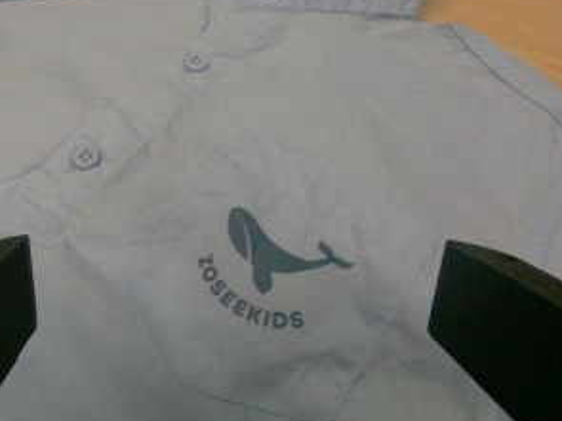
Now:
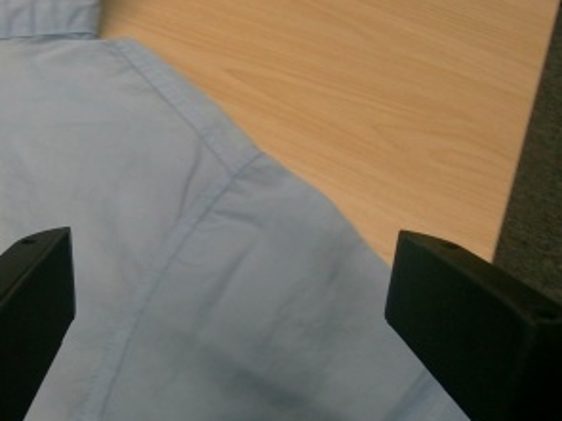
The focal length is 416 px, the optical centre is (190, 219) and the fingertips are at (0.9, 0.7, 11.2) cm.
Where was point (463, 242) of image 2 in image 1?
out of view
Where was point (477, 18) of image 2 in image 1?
out of view
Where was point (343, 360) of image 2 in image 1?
out of view
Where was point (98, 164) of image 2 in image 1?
[452, 128]
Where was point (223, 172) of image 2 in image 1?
out of view
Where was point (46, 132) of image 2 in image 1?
[397, 95]
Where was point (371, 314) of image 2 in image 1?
out of view
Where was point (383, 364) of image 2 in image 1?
out of view
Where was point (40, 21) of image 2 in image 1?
[377, 1]
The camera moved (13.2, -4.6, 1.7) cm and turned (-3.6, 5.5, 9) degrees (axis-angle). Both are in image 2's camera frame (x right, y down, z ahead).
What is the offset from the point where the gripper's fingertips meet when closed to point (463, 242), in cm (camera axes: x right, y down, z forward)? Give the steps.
Same point in image 1: out of view, so can't triangulate
Depth by eye ≈ 16.0 cm
Right of the camera = (x - centre x) · depth / focal length = (463 - 190) · 16.0 / 416 = 10.5 cm
Down from the camera = (y - centre y) · depth / focal length = (242 - 219) · 16.0 / 416 = 0.9 cm
From the fingertips = (right, down, depth) - fingertips = (10.5, 0.9, 16.0) - (0.9, 0.7, 11.2) = (9.6, 0.2, 4.8) cm
Between the fingers? no
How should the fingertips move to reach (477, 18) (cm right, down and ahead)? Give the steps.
Same point in image 1: out of view, so can't triangulate
Depth by eye ≈ 21.3 cm
Right of the camera ≈ 14.9 cm
Down from the camera ≈ -10.4 cm
From the fingertips = (right, down, depth) - fingertips = (14.9, -10.4, 21.3) - (0.9, 0.7, 11.2) = (14.0, -11.1, 10.1) cm
Between the fingers? no
